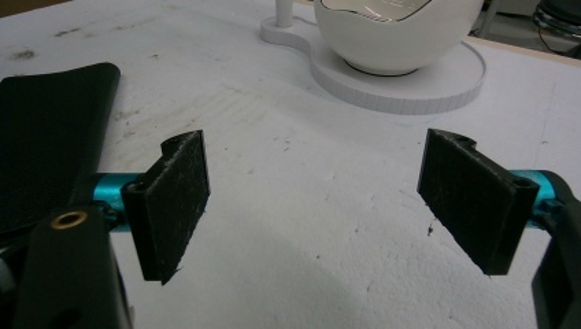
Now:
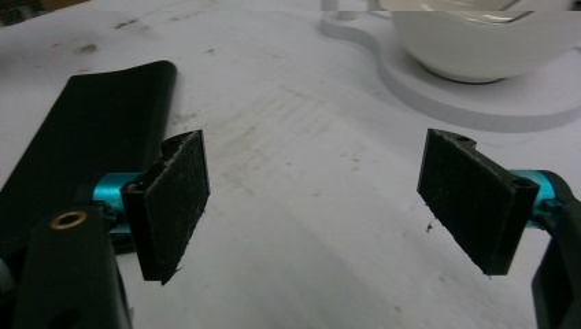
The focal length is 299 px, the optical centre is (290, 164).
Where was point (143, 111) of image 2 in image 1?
[83, 107]
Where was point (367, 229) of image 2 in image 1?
[295, 197]
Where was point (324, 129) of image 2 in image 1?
[260, 119]
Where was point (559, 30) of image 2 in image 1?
[441, 27]
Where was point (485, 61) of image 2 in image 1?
[391, 53]
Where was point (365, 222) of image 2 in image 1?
[293, 192]
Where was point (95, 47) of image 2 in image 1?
[32, 53]
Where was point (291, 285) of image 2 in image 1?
[224, 248]
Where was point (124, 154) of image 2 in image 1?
[62, 145]
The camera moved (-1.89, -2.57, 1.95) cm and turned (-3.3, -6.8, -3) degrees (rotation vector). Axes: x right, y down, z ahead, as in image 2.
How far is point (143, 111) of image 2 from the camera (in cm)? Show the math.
In image 1: (83, 107)
Lens distortion: small
With the camera's turn undone = (83, 107) rotated by (3.3, 6.8, 3) degrees = (133, 84)
Shift in y = 84 - 111 = -27 px
Pixels from centre = 84 - 164 = -80 px
Depth = (focal length · move down - pixels from centre · move ahead) / shift = (299 · (-2.57) - (-80) · 1.95) / (-27) = (-768.43 - (-156)) / (-27) = -612.43 / (-27) = 22.7 cm
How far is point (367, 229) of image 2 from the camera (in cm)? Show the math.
In image 1: (295, 197)
Lens distortion: small
With the camera's turn undone = (295, 197) rotated by (3.3, 6.8, 3) degrees = (329, 181)
Shift in y = 181 - 229 = -48 px
Pixels from centre = 181 - 164 = 17 px
Depth = (focal length · move down - pixels from centre · move ahead) / shift = (299 · (-2.57) - 17 · 1.95) / (-48) = (-768.43 - 33.15) / (-48) = -801.58 / (-48) = 16.7 cm
